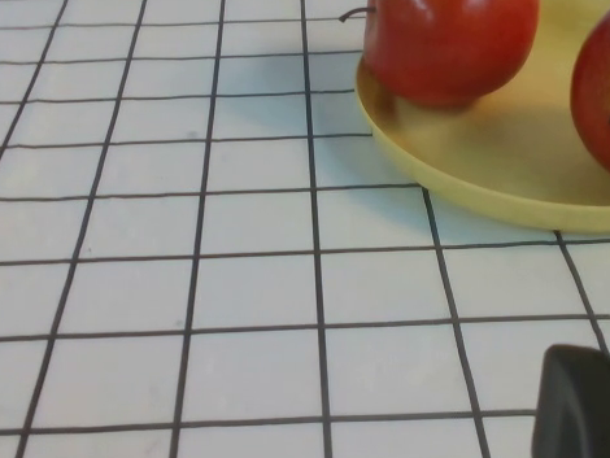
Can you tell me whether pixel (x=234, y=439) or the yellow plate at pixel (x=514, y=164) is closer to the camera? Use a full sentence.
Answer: In the depth comparison of pixel (x=234, y=439) and the yellow plate at pixel (x=514, y=164), the closer one is pixel (x=234, y=439).
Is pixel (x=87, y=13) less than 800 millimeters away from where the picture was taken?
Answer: Yes.
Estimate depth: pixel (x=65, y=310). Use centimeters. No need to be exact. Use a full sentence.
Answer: Pixel (x=65, y=310) appears at a camera distance of 29 centimeters.
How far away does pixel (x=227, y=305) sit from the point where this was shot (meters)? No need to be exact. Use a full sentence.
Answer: Measured from the camera, pixel (x=227, y=305) is 0.29 meters away.
